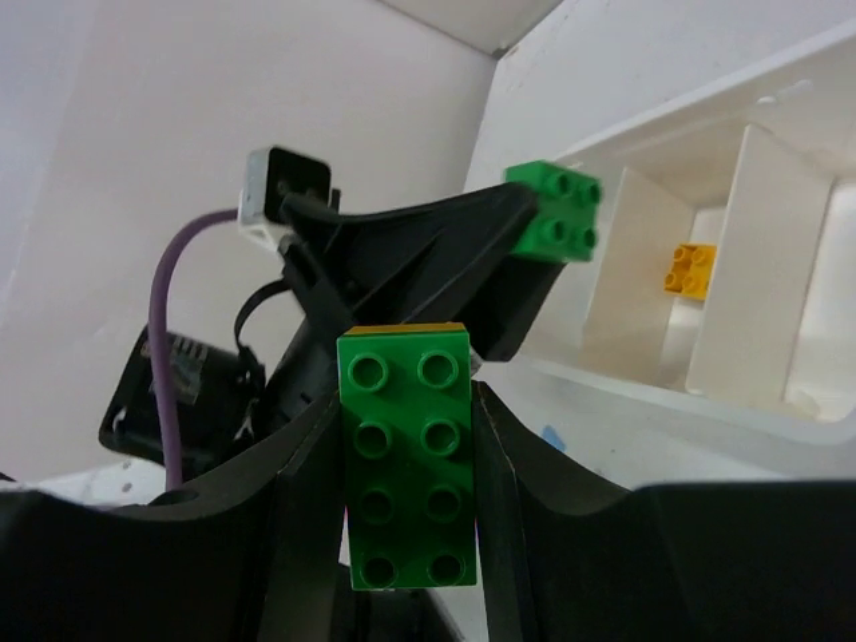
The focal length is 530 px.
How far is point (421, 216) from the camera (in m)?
0.20
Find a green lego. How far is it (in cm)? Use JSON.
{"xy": [559, 234], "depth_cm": 18.2}
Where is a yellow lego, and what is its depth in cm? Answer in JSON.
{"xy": [688, 280], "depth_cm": 30.0}
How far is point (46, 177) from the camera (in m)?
0.68
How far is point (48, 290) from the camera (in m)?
0.69
